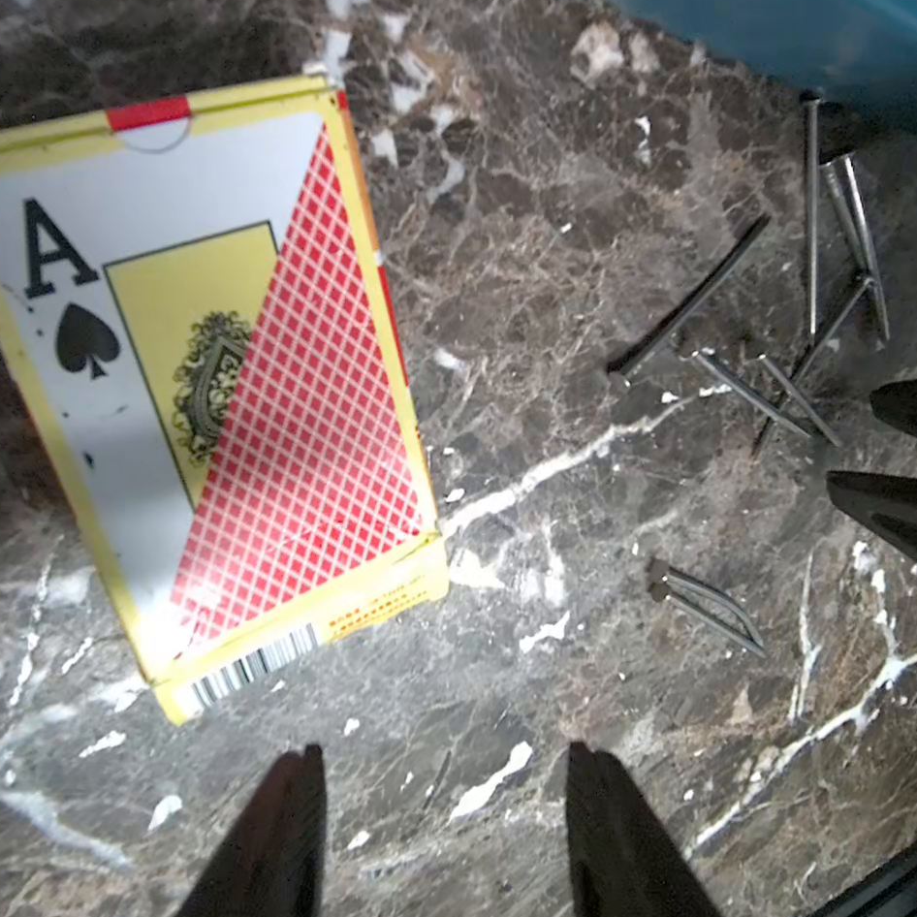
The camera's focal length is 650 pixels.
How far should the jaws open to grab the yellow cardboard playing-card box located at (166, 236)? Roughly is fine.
64 millimetres
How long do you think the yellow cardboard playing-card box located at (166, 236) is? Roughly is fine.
102 millimetres
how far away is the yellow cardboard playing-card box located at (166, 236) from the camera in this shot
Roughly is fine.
110 millimetres
